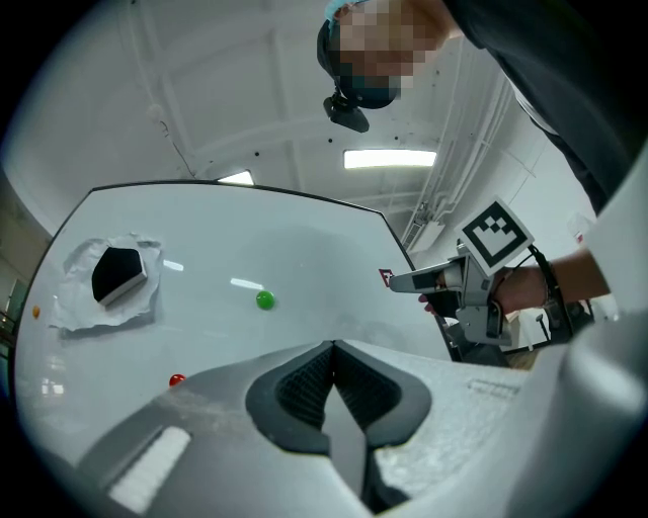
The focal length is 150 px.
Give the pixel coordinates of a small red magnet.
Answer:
(177,381)

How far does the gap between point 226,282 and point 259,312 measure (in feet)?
0.27

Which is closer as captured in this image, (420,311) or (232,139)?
(420,311)

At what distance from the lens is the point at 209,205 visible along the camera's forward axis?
1.058ft

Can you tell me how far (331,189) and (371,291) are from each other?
2595 mm

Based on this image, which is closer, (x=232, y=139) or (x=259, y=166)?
(x=232, y=139)

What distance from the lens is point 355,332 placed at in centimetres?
27.7

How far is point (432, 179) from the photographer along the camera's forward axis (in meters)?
2.25

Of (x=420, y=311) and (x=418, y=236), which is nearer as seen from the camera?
(x=420, y=311)

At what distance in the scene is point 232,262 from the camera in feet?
0.88

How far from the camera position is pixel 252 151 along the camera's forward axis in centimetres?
182.3

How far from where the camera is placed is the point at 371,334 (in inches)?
11.25

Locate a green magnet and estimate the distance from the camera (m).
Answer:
[264, 300], 0.241 m

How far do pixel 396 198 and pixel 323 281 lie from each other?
120.50 inches

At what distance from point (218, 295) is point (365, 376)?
0.842ft

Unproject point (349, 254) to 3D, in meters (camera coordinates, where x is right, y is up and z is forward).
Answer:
(0.059, 0.019, 0.404)

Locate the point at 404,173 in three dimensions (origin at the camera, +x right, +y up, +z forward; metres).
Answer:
(1.397, 1.611, 2.392)

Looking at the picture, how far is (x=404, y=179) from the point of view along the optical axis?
98.17 inches

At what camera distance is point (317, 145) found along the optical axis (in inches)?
76.32
